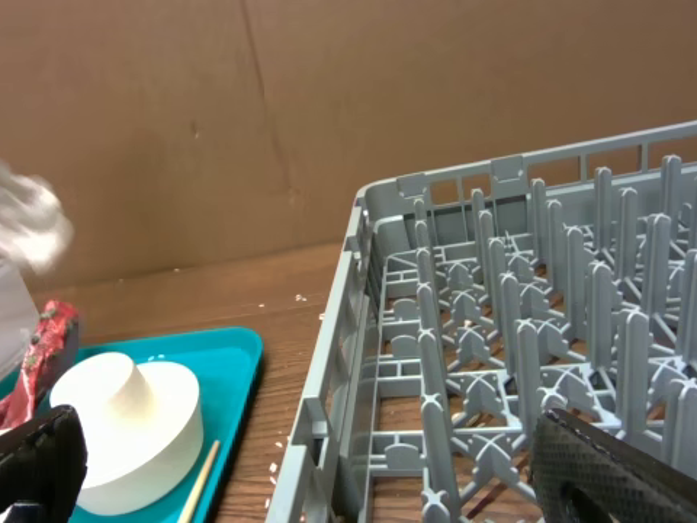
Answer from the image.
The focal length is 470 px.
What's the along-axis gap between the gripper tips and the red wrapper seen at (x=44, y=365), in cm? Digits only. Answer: 28.8
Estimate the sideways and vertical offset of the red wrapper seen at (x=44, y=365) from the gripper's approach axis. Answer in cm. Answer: 25.0 to the left; 20.4 down
